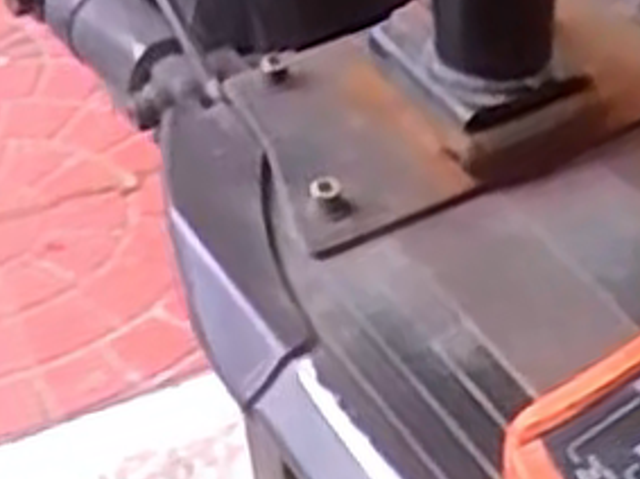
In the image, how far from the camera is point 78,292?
1.134 m

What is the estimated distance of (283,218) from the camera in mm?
467

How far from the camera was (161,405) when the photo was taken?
101.0cm

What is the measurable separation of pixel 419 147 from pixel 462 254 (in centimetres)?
4.4

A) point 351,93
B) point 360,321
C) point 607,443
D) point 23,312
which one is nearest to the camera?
point 607,443

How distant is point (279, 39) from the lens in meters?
0.528

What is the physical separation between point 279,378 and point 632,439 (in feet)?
0.358

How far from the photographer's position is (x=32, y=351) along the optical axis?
1078mm

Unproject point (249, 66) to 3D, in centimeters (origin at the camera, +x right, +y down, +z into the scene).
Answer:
(-2.3, -5.8, 52.0)

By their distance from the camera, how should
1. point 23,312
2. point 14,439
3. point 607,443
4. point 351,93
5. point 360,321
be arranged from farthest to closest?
point 23,312 → point 14,439 → point 351,93 → point 360,321 → point 607,443

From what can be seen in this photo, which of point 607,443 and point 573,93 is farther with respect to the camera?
point 573,93

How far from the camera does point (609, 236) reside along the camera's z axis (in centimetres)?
45.7

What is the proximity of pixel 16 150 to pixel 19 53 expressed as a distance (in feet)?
0.474

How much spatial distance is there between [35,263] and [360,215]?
0.734m

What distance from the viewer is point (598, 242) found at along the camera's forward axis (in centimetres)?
45.5

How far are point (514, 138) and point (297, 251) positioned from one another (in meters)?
0.076

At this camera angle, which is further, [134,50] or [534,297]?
[134,50]

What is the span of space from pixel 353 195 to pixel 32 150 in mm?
848

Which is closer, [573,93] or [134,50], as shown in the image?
[573,93]

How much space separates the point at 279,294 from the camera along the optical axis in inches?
17.44

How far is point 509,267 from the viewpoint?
45.3 cm

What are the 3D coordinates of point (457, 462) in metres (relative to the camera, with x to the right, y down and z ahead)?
(0.036, 0.058, 0.400)

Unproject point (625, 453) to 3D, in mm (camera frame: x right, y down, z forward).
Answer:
(71, 49, 351)
